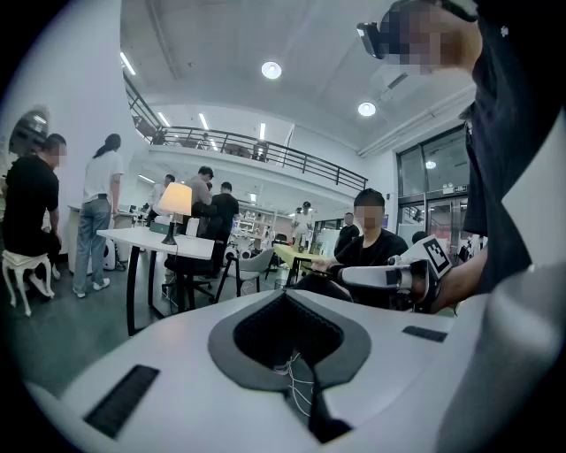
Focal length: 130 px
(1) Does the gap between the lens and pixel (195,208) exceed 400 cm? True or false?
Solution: false
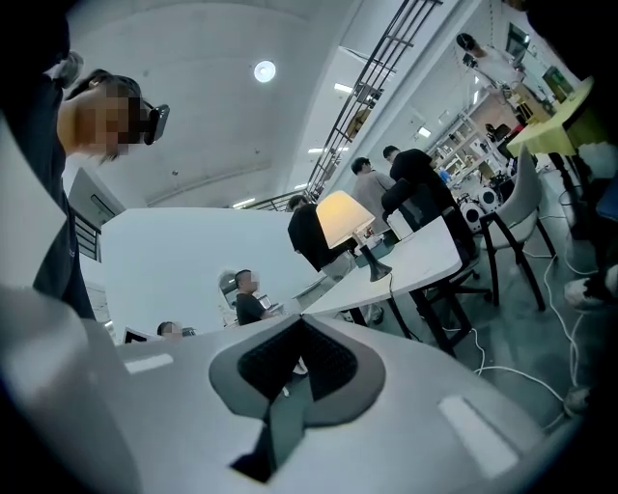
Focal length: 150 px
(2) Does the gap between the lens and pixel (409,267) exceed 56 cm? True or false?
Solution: false
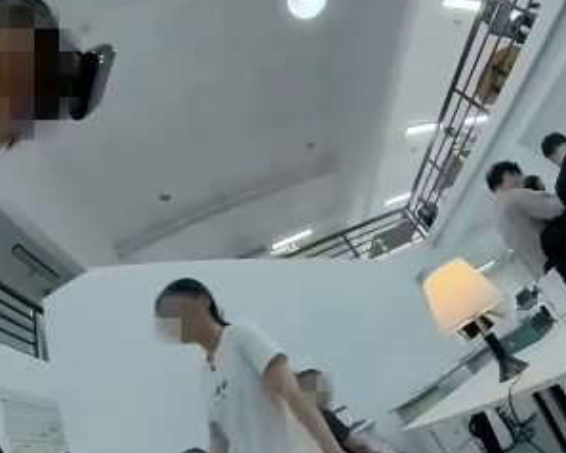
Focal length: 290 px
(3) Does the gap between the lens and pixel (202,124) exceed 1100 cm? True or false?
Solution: false
